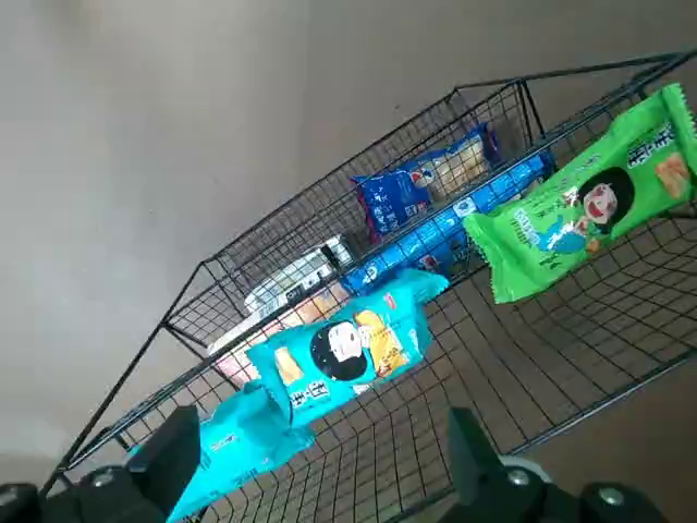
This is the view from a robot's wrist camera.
Q: How far into the scene is the spot at (581,505), counting from the camera?
A: About 93 mm
Q: distance from camera to the spot at (85,324)?
A: About 648 mm
Q: So is the spot at (474,206) further from the camera than 500 mm, would you say? Answer yes or no.
A: No
Q: Is the distance from the camera to the spot at (436,150) smaller than the distance from the camera to the spot at (224,373)? Answer yes or no.
A: No
Q: What is the depth value of the spot at (630,415)?
A: About 622 mm
